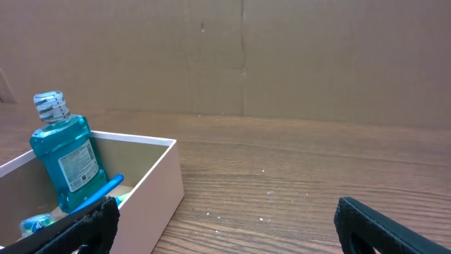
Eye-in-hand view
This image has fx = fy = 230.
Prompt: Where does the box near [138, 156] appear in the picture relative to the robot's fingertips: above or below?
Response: Above

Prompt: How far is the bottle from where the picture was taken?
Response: 29 cm

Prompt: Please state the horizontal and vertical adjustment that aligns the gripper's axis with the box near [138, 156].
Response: Left by 13 cm; down by 11 cm

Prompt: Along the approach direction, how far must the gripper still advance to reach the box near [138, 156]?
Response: 22 cm

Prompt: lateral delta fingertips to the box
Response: Left by 13 cm

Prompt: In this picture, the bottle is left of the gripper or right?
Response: Left

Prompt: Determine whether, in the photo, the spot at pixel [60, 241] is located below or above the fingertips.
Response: Below

